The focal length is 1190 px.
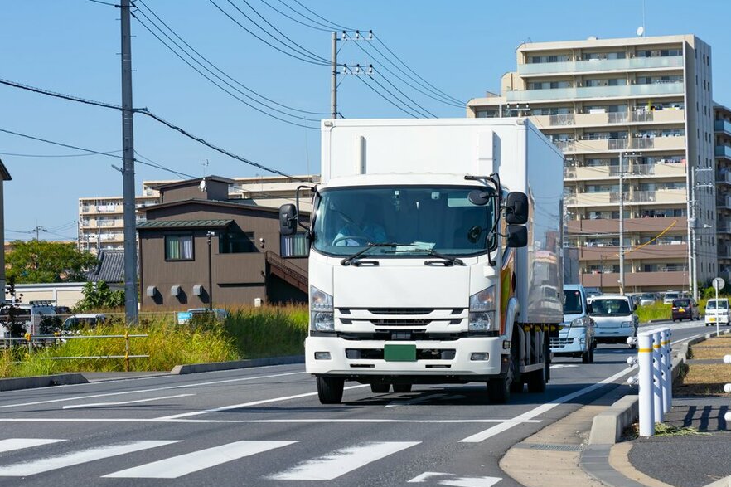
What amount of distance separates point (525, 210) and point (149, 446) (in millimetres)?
5647

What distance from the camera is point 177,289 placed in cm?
7076

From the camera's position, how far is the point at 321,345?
14.5m

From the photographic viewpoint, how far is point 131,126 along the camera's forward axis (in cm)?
3043

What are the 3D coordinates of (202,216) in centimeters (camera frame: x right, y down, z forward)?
(-992, -162, 7239)

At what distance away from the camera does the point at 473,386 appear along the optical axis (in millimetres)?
19710

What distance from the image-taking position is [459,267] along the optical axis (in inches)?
555

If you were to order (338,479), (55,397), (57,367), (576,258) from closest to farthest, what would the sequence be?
(338,479) → (55,397) → (57,367) → (576,258)

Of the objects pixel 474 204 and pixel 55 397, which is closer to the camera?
pixel 474 204

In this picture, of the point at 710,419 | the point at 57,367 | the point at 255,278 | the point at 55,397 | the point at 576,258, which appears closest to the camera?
the point at 710,419

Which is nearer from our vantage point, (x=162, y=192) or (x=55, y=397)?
(x=55, y=397)

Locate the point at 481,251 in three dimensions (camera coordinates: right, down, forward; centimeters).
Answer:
(139, 10, 1427)

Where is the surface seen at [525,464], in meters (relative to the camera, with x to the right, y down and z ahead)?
(1.32, 1.83, 9.87)

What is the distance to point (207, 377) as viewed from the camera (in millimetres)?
24591

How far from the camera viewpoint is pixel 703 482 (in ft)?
27.5

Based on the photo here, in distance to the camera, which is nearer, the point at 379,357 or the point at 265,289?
the point at 379,357

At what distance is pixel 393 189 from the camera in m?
14.8

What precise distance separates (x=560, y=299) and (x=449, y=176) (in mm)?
6267

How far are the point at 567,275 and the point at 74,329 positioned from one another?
543 inches

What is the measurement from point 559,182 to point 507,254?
5.29 metres

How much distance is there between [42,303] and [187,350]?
4559cm

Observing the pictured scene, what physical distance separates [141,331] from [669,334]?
17.7 meters

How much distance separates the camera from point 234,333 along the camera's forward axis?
3473 cm
